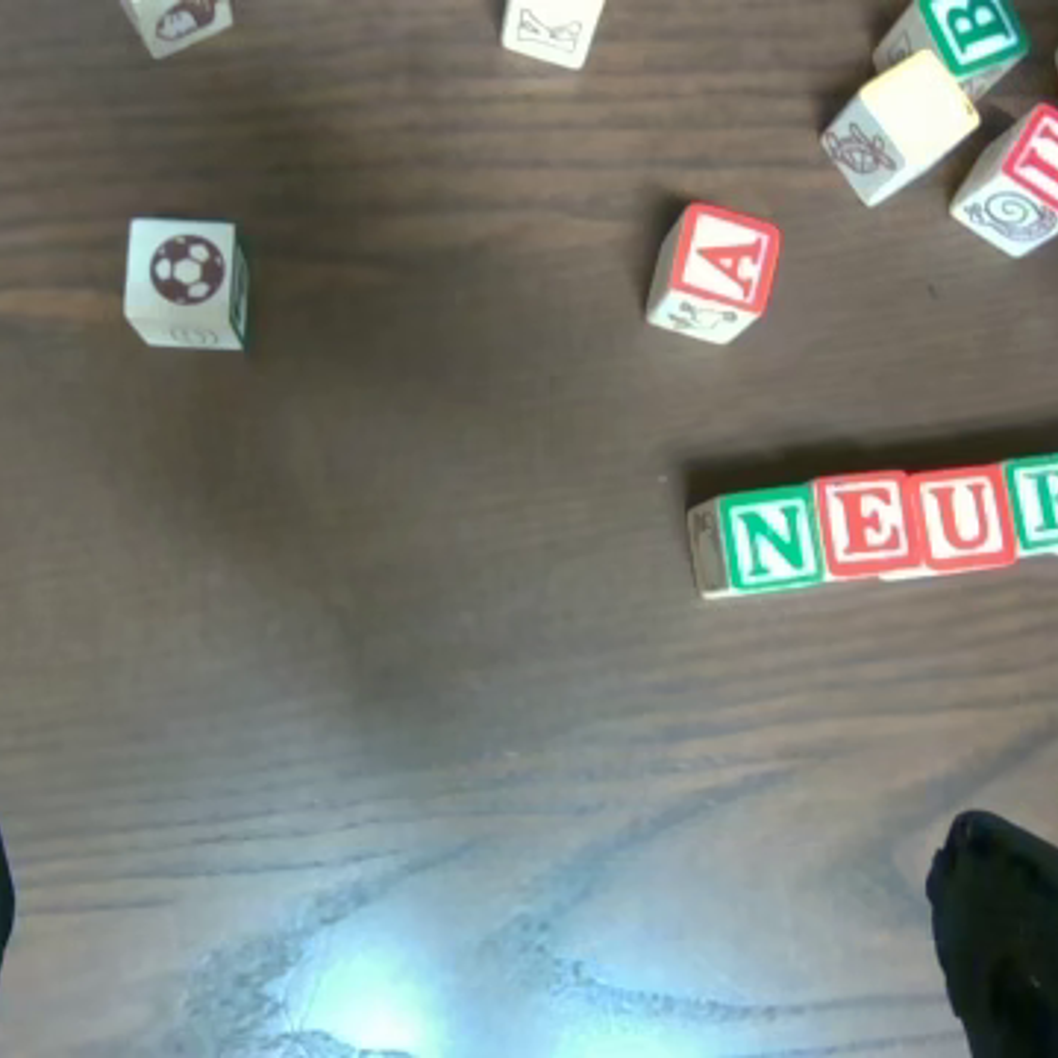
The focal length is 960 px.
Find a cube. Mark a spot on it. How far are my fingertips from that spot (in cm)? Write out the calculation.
Where the fingertips would meet: at (452, 868), depth ≈ 9.5 cm
Cube: at (909, 116), depth ≈ 29.8 cm
Ahead = object depth - fingertip depth = 29.8 - 9.5 = 20.3 cm
Right of the fingertips ≈ 14.2 cm
Down from the fingertips ≈ -16.4 cm
Distance = sqrt(ahead^2 + right^2 + down^2) = sqrt(20.3^2 + 14.2^2 + (-16.4)^2) = 29.7 cm
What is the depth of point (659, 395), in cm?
31.8
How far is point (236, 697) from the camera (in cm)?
29.6
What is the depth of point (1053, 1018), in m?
0.073
